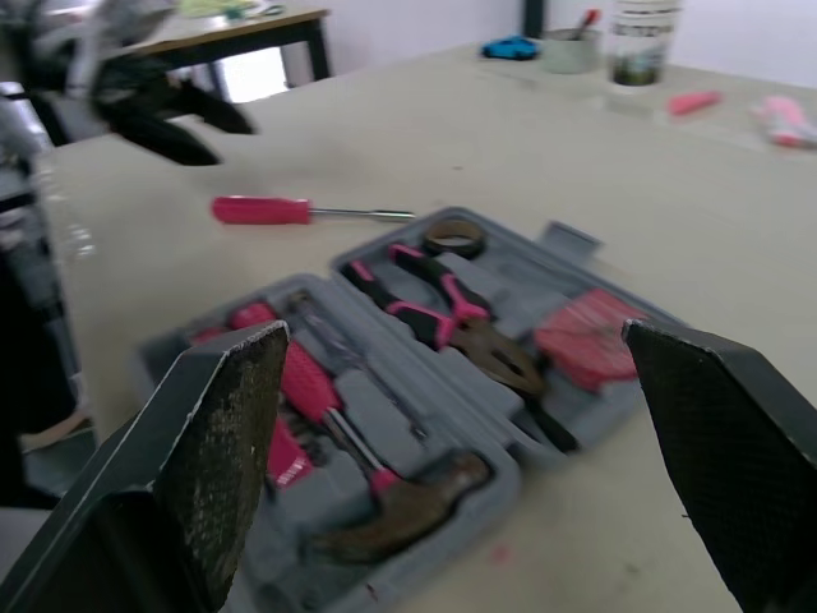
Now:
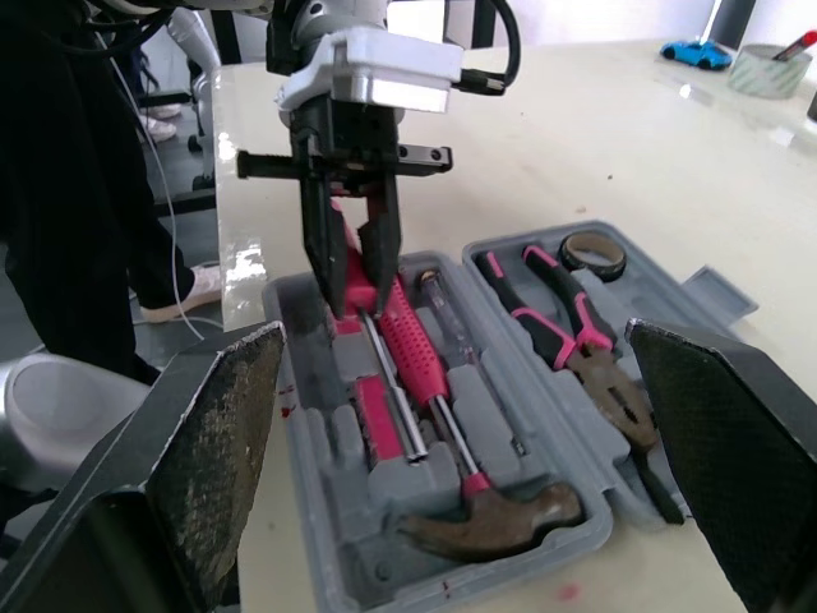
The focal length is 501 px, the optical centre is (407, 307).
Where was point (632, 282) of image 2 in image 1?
[495, 253]
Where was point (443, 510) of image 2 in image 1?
[356, 516]
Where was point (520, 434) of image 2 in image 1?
[418, 420]
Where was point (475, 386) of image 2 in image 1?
[365, 388]
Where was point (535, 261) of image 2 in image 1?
[402, 257]
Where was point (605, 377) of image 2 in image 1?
[486, 343]
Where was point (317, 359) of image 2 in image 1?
hidden
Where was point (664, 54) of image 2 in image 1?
[483, 54]
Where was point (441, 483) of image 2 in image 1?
[347, 491]
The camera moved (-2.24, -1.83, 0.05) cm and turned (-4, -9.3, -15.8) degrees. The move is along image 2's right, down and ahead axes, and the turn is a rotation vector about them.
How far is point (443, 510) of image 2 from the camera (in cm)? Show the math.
Match in image 1: (356, 516)
Lens distortion: small
Without the rotation = (356, 516) rotated by (4, 9.3, 15.8) degrees = (389, 464)
Parallax in x = 389 - 443 = -54 px
Pixels from centre = 389 - 407 = -18 px
Depth = (focal length * move right - pixels from centre * move ahead) / parallax = (501 * (-2.24) - (-18) * 0.05) / (-54) = (-1122.24 - (-0.9)) / (-54) = -1121.34 / (-54) = 20.8 cm
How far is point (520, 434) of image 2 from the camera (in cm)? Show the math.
Match in image 1: (418, 420)
Lens distortion: small
Without the rotation = (418, 420) rotated by (4, 9.3, 15.8) degrees = (472, 395)
Parallax in x = 472 - 520 = -48 px
Pixels from centre = 472 - 407 = 65 px
Depth = (focal length * move right - pixels from centre * move ahead) / parallax = (501 * (-2.24) - 65 * 0.05) / (-48) = (-1122.24 - 3.25) / (-48) = -1125.49 / (-48) = 23.4 cm
